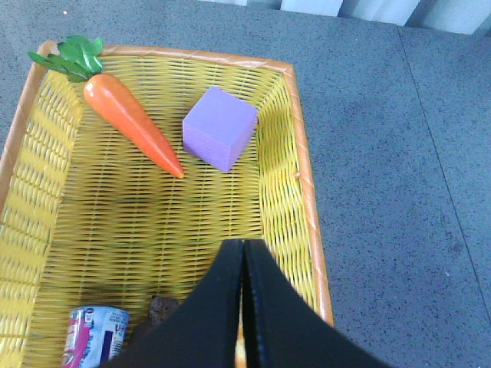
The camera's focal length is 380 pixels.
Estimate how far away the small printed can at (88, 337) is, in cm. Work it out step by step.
Real span ~ 4.4 cm
Endpoints: (66, 333), (122, 343)
Span in pixels = sqrt((122 - 66)**2 + (343 - 333)**2) = 57 px
Depth = focal length * real span / span in pixels = 380 * 4.4 / 57 = 29.3 cm
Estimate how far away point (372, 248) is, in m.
0.432
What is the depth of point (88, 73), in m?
0.400
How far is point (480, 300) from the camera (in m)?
0.422
